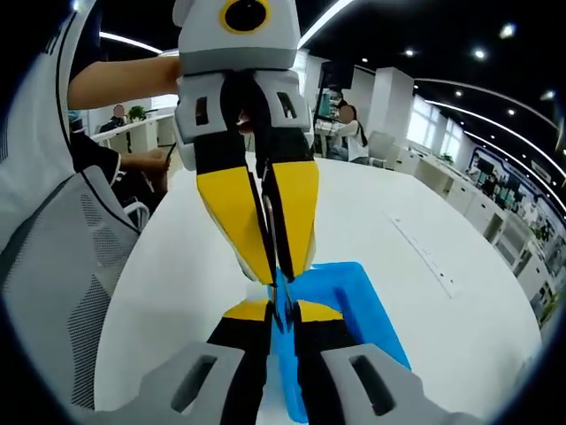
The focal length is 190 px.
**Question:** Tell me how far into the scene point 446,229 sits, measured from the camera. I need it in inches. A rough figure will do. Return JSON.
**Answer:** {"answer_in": 18}

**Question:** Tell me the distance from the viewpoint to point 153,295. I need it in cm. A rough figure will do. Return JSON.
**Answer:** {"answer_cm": 19}

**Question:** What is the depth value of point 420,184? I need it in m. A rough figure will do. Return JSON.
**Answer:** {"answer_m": 0.85}

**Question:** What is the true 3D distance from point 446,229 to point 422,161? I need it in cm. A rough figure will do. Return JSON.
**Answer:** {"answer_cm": 267}

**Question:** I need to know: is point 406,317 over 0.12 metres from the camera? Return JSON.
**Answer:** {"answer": true}

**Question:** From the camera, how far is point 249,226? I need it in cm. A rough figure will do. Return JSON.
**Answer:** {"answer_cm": 7}

